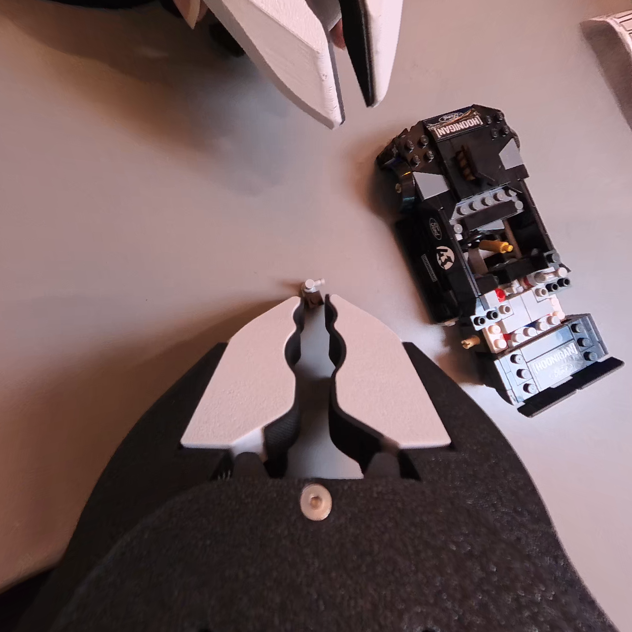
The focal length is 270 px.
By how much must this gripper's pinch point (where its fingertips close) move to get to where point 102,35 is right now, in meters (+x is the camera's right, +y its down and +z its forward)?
(-0.118, -0.147, 0.002)

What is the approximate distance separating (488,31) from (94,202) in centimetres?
27.5

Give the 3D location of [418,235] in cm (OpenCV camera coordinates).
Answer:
(5.9, -4.6, 15.2)

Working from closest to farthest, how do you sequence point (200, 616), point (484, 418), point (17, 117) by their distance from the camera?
1. point (200, 616)
2. point (484, 418)
3. point (17, 117)

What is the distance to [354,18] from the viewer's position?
0.08 m

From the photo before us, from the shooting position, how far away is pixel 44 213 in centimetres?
13.5

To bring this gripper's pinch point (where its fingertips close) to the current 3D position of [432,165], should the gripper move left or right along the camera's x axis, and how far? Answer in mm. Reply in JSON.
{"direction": "right", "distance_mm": 61}

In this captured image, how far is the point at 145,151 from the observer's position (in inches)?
5.70

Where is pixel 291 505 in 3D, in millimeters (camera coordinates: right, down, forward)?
(-5, 35, 49)

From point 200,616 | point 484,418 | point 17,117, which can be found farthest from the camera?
point 17,117

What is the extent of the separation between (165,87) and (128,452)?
18.7 centimetres

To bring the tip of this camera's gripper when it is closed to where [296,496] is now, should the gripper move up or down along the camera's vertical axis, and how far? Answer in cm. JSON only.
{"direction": "down", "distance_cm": 4.2}

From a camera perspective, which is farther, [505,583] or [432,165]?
[432,165]

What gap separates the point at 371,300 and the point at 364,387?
0.280 ft

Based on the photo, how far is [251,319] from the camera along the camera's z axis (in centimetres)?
14.5

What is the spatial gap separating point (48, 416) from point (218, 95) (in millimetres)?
192

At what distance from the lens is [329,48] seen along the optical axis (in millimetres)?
81

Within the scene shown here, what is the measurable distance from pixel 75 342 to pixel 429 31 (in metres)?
0.28

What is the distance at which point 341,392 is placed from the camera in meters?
0.08

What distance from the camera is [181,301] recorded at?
0.14 m

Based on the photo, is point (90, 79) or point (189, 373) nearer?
point (189, 373)

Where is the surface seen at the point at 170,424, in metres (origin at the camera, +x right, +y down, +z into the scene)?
(-0.037, 0.028, 0.067)

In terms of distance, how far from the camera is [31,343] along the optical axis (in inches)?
5.09

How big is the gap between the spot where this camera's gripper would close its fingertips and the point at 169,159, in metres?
0.11

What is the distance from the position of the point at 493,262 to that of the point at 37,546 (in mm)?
275

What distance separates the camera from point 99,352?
13.3 centimetres
